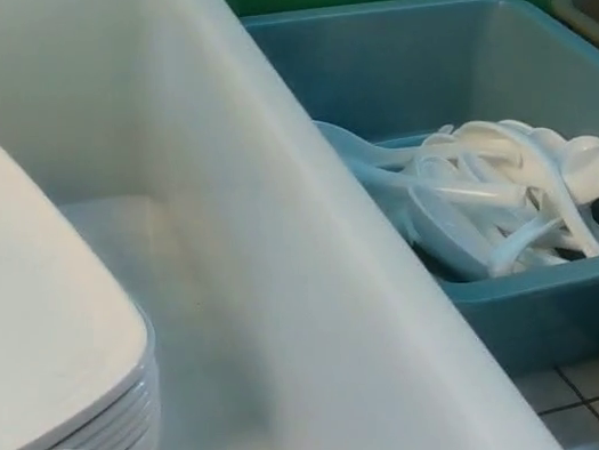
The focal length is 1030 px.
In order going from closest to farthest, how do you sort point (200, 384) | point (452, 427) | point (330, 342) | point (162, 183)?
point (452, 427) < point (330, 342) < point (200, 384) < point (162, 183)

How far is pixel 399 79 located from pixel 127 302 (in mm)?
327

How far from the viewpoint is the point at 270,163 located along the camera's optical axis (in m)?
0.419

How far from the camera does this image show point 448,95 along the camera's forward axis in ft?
2.320

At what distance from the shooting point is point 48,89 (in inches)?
22.64

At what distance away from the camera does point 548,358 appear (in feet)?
1.705

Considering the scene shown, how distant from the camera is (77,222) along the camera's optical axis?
0.612m

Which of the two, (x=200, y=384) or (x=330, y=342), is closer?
(x=330, y=342)

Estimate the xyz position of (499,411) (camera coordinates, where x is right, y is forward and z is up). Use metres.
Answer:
(0.057, 0.289, -0.053)

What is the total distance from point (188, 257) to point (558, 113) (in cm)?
25.4

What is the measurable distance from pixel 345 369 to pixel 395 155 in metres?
0.290

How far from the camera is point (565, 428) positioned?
498 millimetres

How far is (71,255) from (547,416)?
9.54 inches

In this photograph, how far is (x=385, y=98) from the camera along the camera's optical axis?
0.693 m

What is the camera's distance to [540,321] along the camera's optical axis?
0.484 meters

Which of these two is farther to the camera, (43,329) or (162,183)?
(162,183)

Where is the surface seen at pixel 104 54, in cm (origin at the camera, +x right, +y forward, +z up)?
(-10.6, 57.3, 9.3)

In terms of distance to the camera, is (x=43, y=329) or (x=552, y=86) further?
(x=552, y=86)

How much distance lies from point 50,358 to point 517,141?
30.4 centimetres

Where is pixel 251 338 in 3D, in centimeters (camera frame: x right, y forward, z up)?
(-2.2, 47.6, -5.3)

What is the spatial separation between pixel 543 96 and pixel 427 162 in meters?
0.104

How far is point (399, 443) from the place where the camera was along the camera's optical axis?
0.336 m

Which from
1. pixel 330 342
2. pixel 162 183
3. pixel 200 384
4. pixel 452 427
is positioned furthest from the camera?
pixel 162 183
